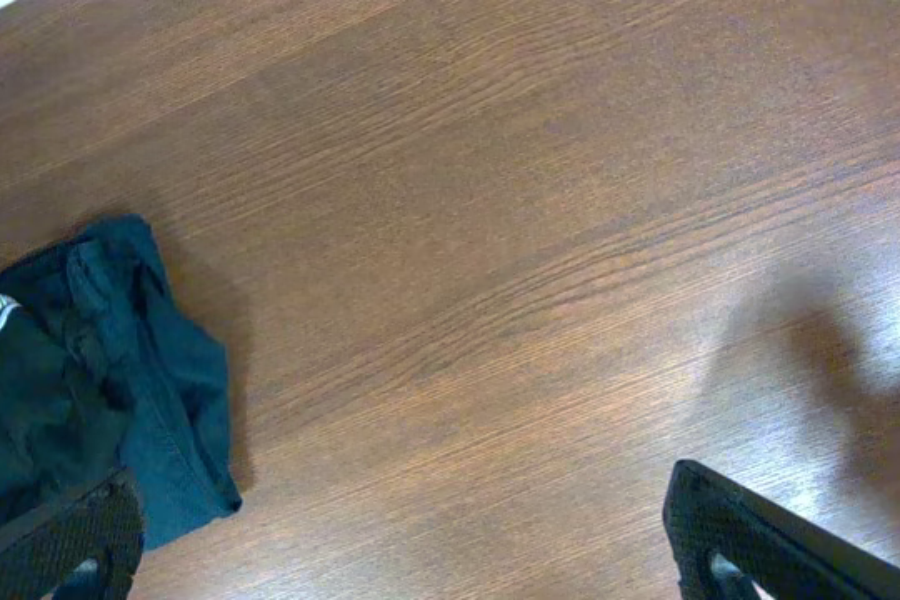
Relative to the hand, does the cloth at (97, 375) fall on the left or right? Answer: The cloth? left.
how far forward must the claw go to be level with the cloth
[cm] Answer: The cloth is 25 cm ahead.
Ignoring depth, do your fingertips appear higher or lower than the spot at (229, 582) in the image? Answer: The fingertips are higher in the image.
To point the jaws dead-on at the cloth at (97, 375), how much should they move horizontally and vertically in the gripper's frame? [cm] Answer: Move 22 cm left and 14 cm down.
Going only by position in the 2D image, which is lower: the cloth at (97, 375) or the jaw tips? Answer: The jaw tips are lower in the 2D image.
